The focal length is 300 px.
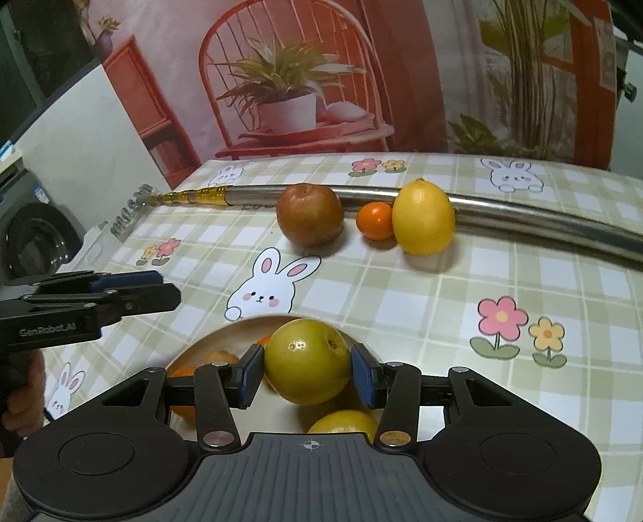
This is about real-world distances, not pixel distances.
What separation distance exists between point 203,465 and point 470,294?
225mm

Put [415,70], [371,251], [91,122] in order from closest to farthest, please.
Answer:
1. [371,251]
2. [415,70]
3. [91,122]

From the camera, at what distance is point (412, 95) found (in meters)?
0.487

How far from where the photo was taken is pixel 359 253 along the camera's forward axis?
28.8 centimetres

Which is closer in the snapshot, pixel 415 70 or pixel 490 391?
pixel 490 391

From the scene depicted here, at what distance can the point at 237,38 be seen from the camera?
0.479 m

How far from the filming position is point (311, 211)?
277 millimetres

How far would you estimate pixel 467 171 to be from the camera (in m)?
0.327

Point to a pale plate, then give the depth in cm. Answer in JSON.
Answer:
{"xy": [225, 337], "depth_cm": 23.6}

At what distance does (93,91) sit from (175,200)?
3.450 ft

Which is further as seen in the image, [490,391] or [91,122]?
[91,122]

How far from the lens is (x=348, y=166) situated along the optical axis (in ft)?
1.365

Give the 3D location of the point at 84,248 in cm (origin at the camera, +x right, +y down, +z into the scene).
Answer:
(-99.8, -14.6, 105.4)

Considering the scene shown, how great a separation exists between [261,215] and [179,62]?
0.548 metres

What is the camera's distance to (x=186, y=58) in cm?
53.6

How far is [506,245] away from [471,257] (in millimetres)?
41

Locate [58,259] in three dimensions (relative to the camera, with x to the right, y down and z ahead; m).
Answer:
(-1.277, -0.108, 1.124)

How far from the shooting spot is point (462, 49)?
1.210ft
